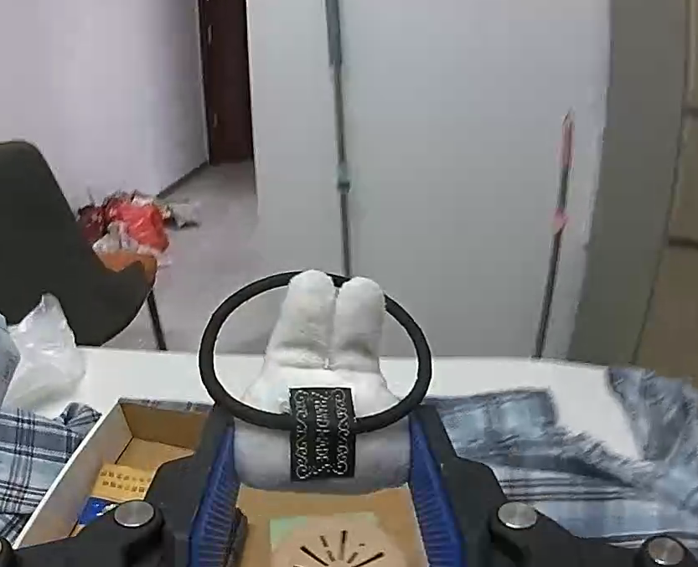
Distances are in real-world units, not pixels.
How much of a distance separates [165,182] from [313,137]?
2460 millimetres

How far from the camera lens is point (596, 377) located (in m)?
0.468

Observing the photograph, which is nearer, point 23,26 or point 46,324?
point 46,324

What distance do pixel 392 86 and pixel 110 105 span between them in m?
2.134

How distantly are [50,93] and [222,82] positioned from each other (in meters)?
1.936

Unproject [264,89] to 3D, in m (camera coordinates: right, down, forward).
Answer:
(-0.222, -0.521, 1.298)

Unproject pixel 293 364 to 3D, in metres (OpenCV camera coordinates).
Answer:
(-0.012, 0.018, 0.116)

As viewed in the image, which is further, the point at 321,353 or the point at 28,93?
the point at 28,93

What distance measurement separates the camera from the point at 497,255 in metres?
1.415

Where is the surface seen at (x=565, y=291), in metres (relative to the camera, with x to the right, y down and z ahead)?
(0.643, 0.024, 1.438)

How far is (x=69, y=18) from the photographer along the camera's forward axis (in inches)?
83.60

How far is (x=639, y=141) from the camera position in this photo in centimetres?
98.3

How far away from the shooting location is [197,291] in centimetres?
226.1

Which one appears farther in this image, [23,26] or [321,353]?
[23,26]

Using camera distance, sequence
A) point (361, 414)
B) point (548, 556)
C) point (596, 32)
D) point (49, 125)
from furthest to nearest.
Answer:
1. point (49, 125)
2. point (596, 32)
3. point (361, 414)
4. point (548, 556)

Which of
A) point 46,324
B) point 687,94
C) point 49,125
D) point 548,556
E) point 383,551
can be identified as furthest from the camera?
point 49,125

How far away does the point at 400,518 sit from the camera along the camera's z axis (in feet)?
1.051

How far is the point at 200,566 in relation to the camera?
0.234 feet

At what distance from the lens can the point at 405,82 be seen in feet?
4.100

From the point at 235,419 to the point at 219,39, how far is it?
422.3 centimetres

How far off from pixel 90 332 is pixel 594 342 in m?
1.261

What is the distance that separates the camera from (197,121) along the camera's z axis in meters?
3.896

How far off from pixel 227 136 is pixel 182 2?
118.8 cm
